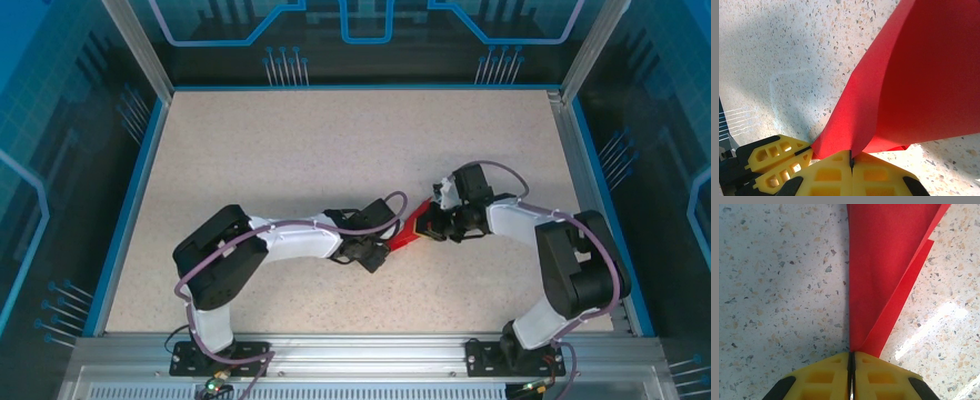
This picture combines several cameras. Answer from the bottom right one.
From the fingertips, how far forward (along the gripper axis) is the red sheet seen at [882, 265]?
1.5 centimetres
Work out how much the end effector should move sideways and vertically to point at the red sheet seen at [882, 265].
1.5 centimetres to the right; 5.2 centimetres up
